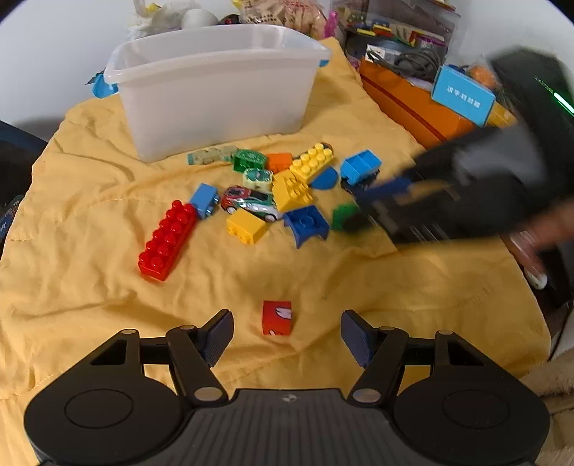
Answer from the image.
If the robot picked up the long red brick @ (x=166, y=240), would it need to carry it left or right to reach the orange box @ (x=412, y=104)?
Right.

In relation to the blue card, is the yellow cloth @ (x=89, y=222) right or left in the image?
Left.

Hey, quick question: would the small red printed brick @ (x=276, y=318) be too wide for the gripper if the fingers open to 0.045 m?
No.

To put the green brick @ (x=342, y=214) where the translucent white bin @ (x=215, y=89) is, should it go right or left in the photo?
Left.

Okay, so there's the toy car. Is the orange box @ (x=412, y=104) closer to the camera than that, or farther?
Farther.

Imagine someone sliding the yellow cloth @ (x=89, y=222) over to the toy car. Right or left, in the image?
Right.

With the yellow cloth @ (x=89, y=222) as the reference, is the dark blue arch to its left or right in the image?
Right.

